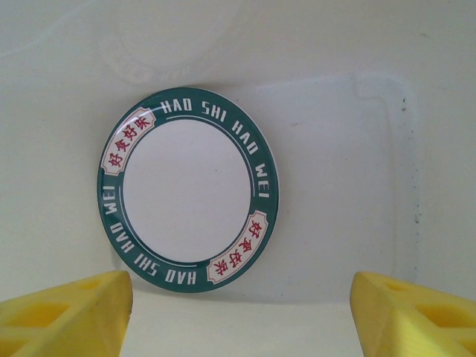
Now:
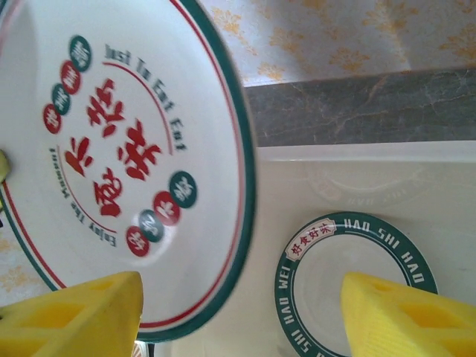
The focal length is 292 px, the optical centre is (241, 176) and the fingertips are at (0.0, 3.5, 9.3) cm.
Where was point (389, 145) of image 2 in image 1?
out of view
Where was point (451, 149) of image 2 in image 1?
out of view
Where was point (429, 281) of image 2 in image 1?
[263, 148]
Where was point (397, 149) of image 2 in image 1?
out of view
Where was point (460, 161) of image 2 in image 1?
out of view
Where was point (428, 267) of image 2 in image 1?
[260, 132]
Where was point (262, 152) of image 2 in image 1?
out of view
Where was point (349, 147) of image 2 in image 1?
out of view
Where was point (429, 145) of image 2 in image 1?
out of view
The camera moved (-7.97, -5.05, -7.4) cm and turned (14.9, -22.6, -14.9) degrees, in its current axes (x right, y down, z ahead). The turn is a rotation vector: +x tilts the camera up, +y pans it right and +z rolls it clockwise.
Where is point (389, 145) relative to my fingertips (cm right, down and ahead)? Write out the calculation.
In image 1: out of view, so can't triangulate
Depth by eye ≈ 19.6 cm
Right of the camera ≈ 10.1 cm
Down from the camera ≈ -2.1 cm
Offset = (right, down, depth) − fingertips = (10.1, -2.1, 19.6) − (0.0, 3.5, 9.3) = (10.1, -5.6, 10.3) cm
Would closing now pinch that exact spot? no
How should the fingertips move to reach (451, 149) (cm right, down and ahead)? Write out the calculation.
In image 1: out of view, so can't triangulate
Depth by eye ≈ 17.1 cm
Right of the camera ≈ 12.5 cm
Down from the camera ≈ -1.6 cm
Offset = (right, down, depth) − fingertips = (12.5, -1.6, 17.1) − (0.0, 3.5, 9.3) = (12.5, -5.1, 7.8) cm
Would closing now pinch that exact spot? no
